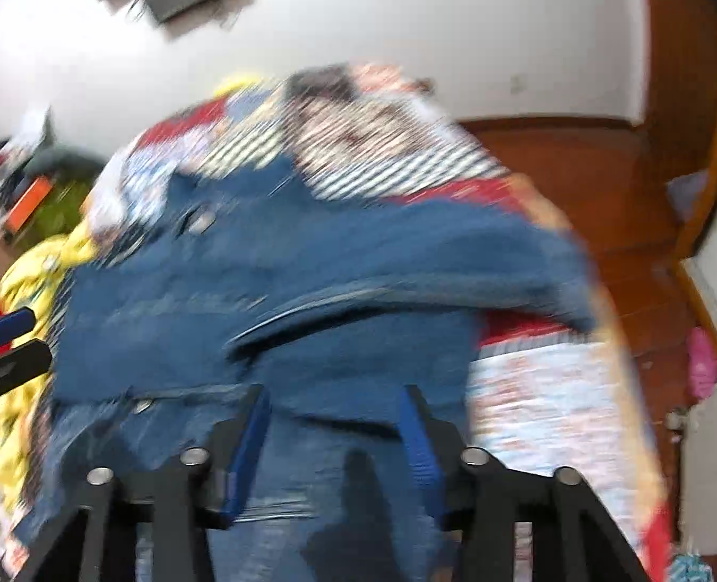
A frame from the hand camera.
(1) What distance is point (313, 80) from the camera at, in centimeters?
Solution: 57.3 cm
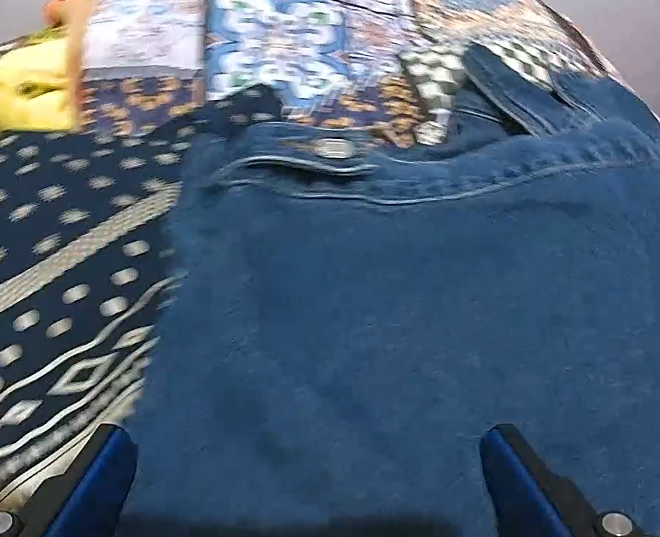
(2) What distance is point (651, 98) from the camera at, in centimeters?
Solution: 140.5 cm
